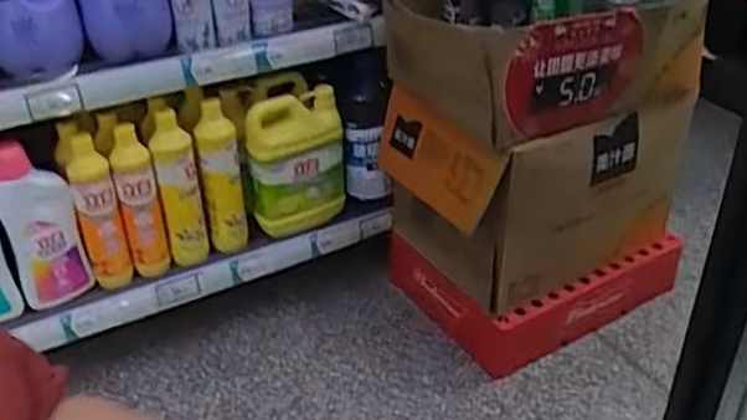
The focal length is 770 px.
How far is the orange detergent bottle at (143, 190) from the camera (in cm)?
109.8
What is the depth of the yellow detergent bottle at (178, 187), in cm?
111.2
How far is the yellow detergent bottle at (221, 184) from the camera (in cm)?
113.1
